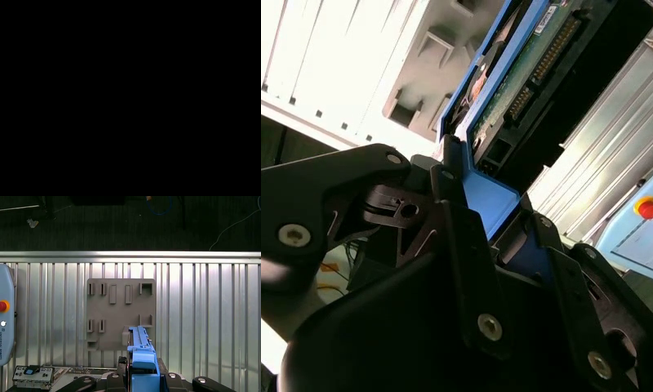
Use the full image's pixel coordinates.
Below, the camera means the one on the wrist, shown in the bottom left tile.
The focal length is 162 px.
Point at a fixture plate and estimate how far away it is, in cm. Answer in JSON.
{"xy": [120, 314], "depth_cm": 48.5}
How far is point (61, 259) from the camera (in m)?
0.504
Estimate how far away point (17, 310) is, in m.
0.504
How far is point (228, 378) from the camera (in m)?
0.487
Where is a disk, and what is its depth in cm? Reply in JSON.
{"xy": [141, 353], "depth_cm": 12.8}
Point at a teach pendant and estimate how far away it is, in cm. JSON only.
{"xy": [4, 318], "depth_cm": 45.9}
